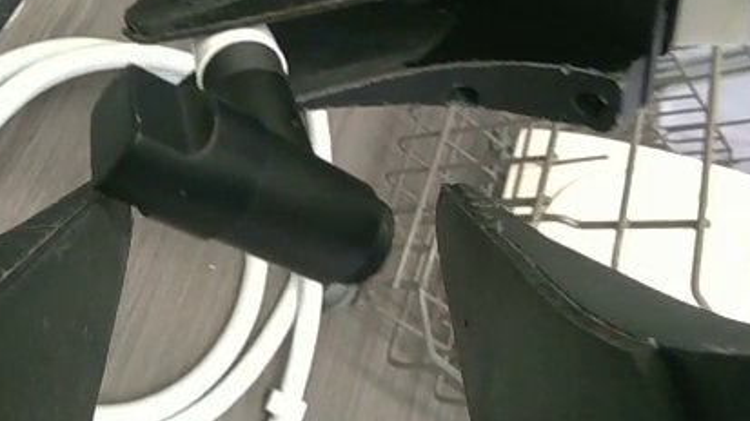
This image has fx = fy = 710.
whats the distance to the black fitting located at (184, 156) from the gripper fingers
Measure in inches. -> 1.5 in
